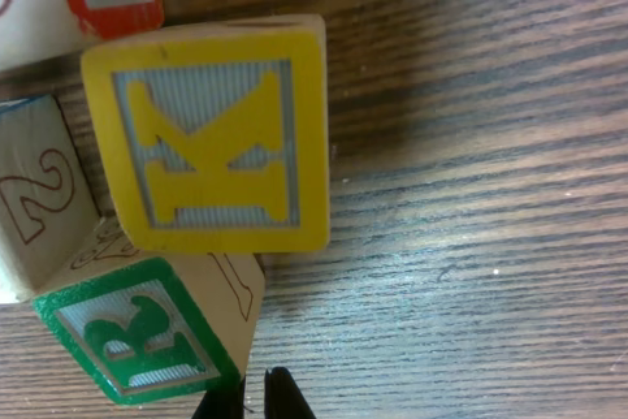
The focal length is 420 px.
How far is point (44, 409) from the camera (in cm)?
14.0
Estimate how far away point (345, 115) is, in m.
0.081
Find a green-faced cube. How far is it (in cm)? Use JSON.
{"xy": [148, 312], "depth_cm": 7.2}
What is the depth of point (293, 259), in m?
0.099
